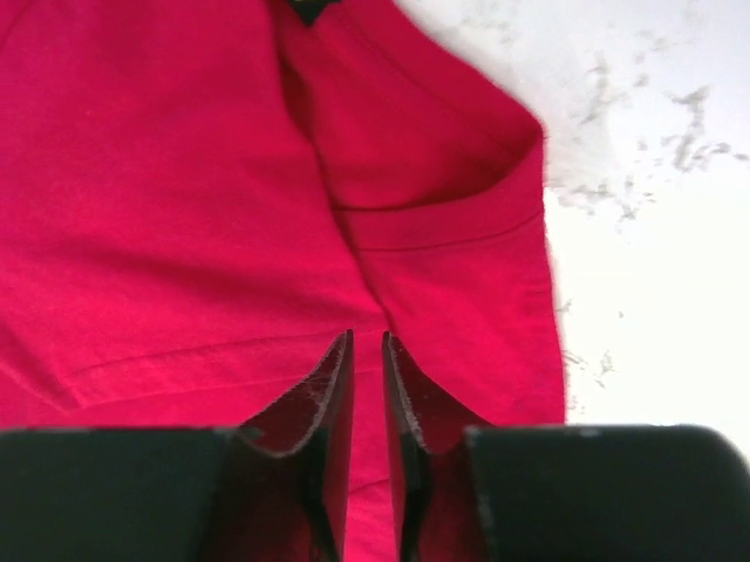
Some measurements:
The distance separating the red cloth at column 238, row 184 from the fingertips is 2.8 inches.
